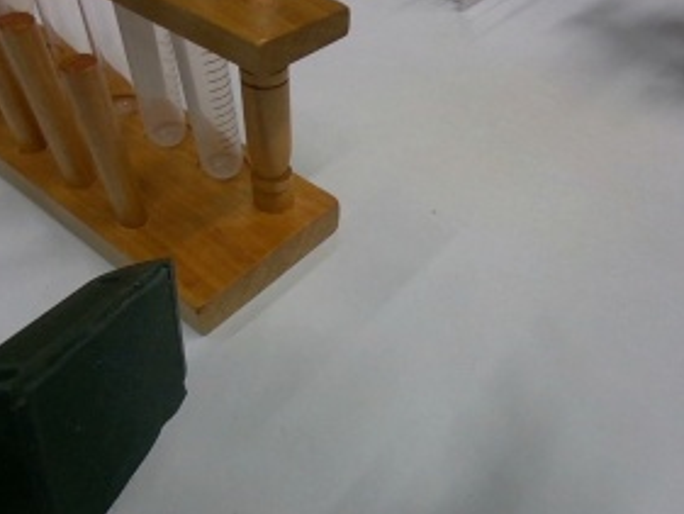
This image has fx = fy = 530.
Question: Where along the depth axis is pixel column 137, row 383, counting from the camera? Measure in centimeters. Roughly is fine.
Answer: about 8 centimeters

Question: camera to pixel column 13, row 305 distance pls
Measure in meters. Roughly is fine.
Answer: about 0.18 meters

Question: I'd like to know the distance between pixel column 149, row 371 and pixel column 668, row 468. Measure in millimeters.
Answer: about 150 millimeters

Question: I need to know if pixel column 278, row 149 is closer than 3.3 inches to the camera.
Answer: no

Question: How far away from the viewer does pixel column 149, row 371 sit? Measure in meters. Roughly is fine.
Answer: about 0.08 meters

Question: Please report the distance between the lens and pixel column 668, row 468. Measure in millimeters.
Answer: about 149 millimeters

